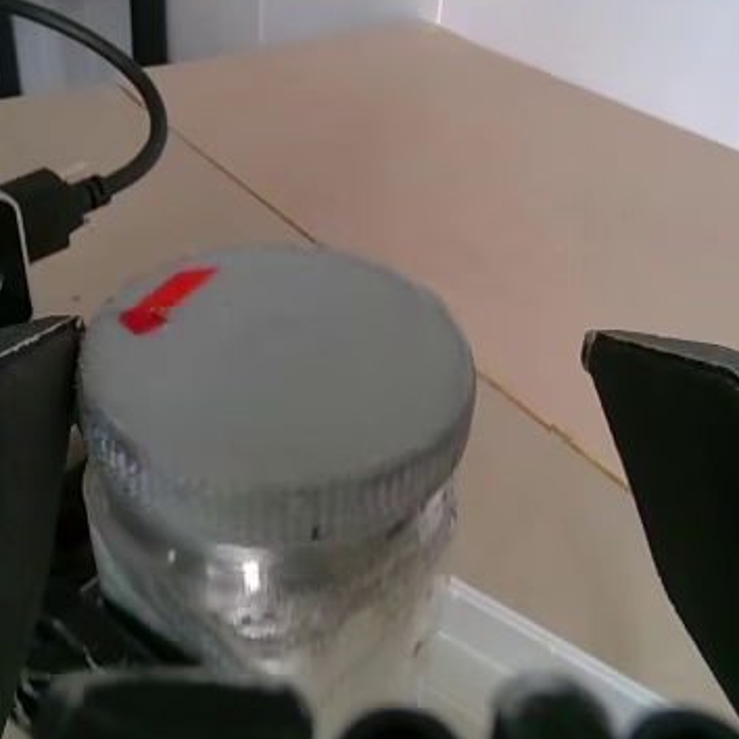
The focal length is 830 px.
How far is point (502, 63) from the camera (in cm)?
84.6
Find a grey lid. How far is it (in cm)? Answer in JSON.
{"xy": [272, 368], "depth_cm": 9.4}
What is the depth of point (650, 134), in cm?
70.4
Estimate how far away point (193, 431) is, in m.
0.086
